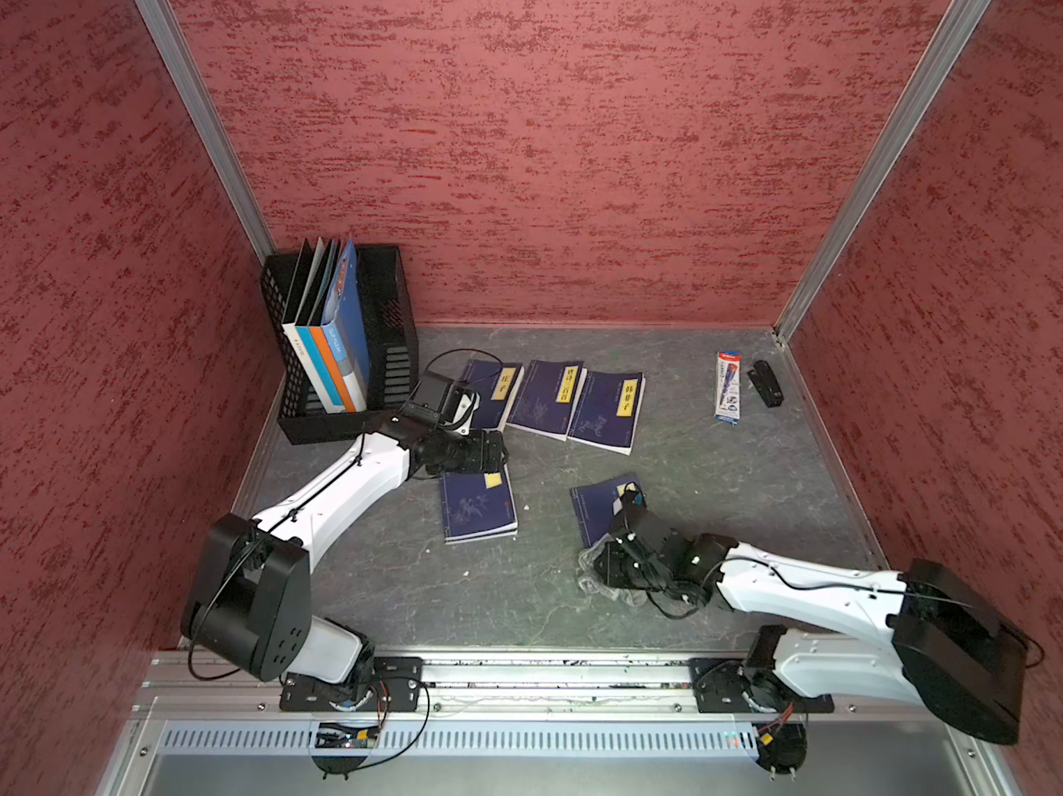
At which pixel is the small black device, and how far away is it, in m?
(762, 376), 1.095 m
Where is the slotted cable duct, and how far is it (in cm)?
(176, 739), 71.4 cm
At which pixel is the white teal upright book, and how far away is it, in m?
(300, 336), 0.816 m
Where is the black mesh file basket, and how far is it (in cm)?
(338, 315), 80.7 cm
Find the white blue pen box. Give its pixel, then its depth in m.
(727, 402), 1.080 m
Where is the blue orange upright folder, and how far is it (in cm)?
(341, 337), 83.6 cm
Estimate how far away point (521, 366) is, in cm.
112.0
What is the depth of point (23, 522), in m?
0.568
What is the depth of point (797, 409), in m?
1.094
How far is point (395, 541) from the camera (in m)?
0.899
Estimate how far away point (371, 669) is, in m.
0.687
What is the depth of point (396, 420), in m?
0.638
